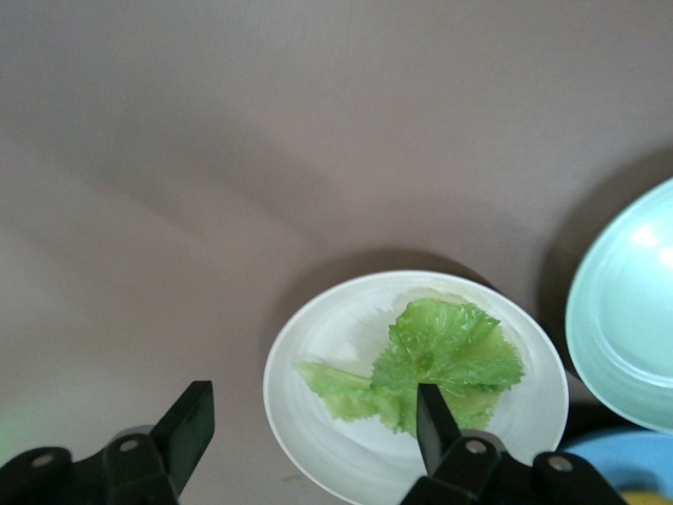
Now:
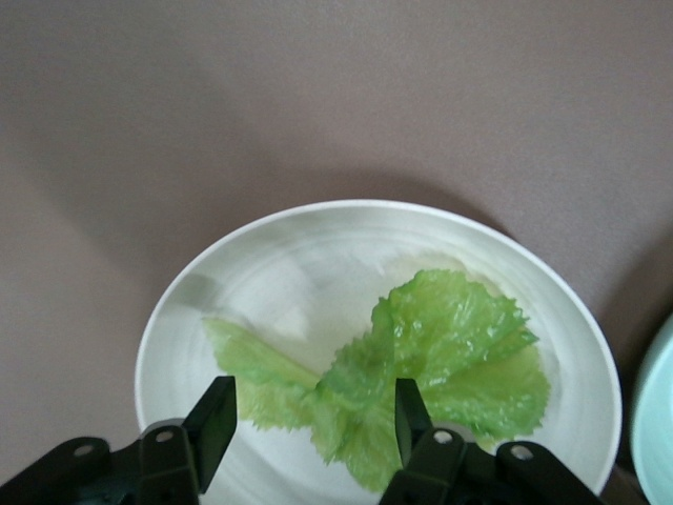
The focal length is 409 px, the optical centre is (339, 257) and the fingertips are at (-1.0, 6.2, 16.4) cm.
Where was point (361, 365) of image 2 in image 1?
[390, 367]
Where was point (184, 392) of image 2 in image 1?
[295, 412]
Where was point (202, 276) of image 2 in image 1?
[286, 340]
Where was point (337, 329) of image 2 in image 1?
[374, 348]
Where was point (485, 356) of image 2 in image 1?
[469, 340]
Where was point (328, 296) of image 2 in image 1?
[363, 330]
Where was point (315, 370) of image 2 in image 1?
[367, 377]
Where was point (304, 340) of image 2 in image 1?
[356, 360]
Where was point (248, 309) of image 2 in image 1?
[319, 351]
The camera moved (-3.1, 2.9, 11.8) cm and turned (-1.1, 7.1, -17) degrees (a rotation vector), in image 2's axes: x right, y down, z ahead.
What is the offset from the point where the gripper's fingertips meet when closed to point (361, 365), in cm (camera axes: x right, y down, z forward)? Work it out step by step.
Same point in image 1: (390, 367)
Lens distortion: small
Without the rotation = (390, 367) rotated by (1.1, -7.1, 17) degrees = (307, 361)
Shift in x = 307 - 361 = -54 px
Pixels from centre = 307 - 339 = -32 px
Depth = (focal length * move right - pixels from centre * move ahead) / shift = (409 * (-3.1) - (-32) * 11.8) / (-54) = (-1267.9 - (-377.6)) / (-54) = -890.3 / (-54) = 16.5 cm
Right of the camera = (x - centre x) * depth / focal length = (361 - 339) * 16.5 / 409 = 0.9 cm
Down from the camera = (y - centre y) * depth / focal length = (365 - 257) * 16.5 / 409 = 4.4 cm
From the fingertips = (right, down, depth) - fingertips = (0.9, 4.4, 16.5) - (-1.0, 6.2, 16.4) = (1.9, -1.8, 0.1) cm
Between the fingers? maybe
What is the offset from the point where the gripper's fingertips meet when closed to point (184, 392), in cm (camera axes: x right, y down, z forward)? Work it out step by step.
Same point in image 1: (295, 412)
Lens distortion: small, but the point shifts too little to triangulate reliably
Depth by eye ≈ 21.1 cm
Right of the camera ≈ -8.1 cm
Down from the camera ≈ 7.1 cm
From the fingertips = (right, down, depth) - fingertips = (-8.1, 7.1, 21.1) - (-1.0, 6.2, 16.4) = (-7.1, 0.9, 4.7) cm
Between the fingers? no
